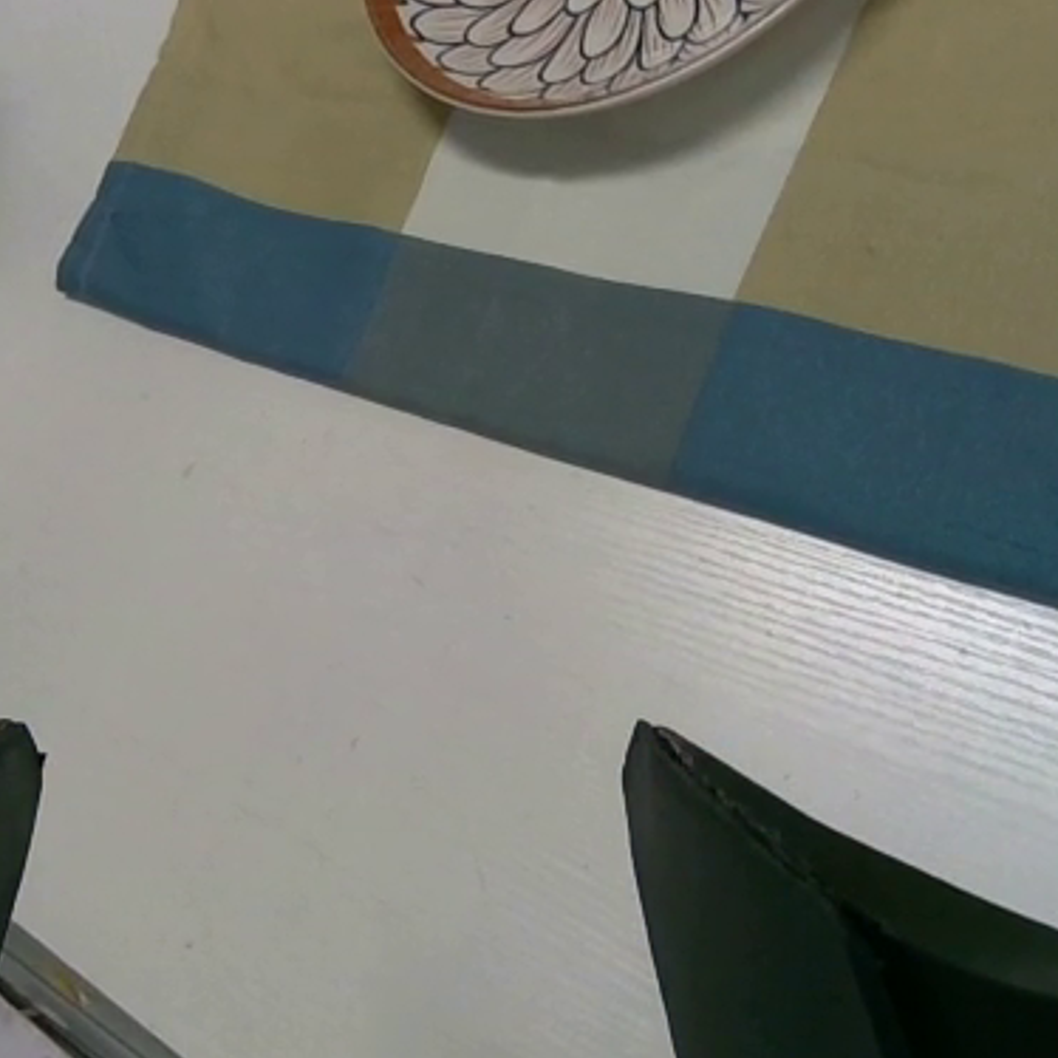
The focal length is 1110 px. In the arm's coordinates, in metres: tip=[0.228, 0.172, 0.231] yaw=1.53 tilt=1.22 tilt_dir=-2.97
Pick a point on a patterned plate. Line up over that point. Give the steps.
Patterned plate: pixel (499, 18)
Where the gripper would land: (716, 851)
Error right in the image ≈ -0.054 m
Error up in the image ≈ 0.315 m
Image right, in the arm's axes = (cos(yaw), sin(yaw)) = (cos(1.53), sin(1.53)) = (0.041, 0.999)
Image up, in the arm's axes = (-sin(yaw), cos(yaw)) = (-0.999, 0.041)
Move = error right × image right + error up × image up = -0.054 × (0.041, 0.999) + 0.315 × (-0.999, 0.041) = (-0.317, -0.041) m
New position = tip + move = (0.228, 0.172) + (-0.317, -0.041) = (-0.089, 0.131) m
Distance to move = √((-0.317)² + (-0.041)²) = 0.320 m
Lined up to begin with (within 0.02 m)? 0.320 ≥ 0.02, so no
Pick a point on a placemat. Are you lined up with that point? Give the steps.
Placemat: pixel (915, 287)
Where the gripper would land: (716, 851)
Error right in the image ≈ 0.073 m
Error up in the image ≈ 0.164 m
Image right, in the arm's axes = (cos(yaw), sin(yaw)) = (cos(1.53), sin(1.53)) = (0.041, 0.999)
Image up, in the arm's axes = (-sin(yaw), cos(yaw)) = (-0.999, 0.041)
Move = error right × image right + error up × image up = 0.073 × (0.041, 0.999) + 0.164 × (-0.999, 0.041) = (-0.161, 0.080) m
New position = tip + move = (0.228, 0.172) + (-0.161, 0.080) = (0.067, 0.252) m
Distance to move = √((-0.161)² + 0.080²) = 0.180 m
Lined up (within 0.02 m)? 0.180 ≥ 0.02, so no
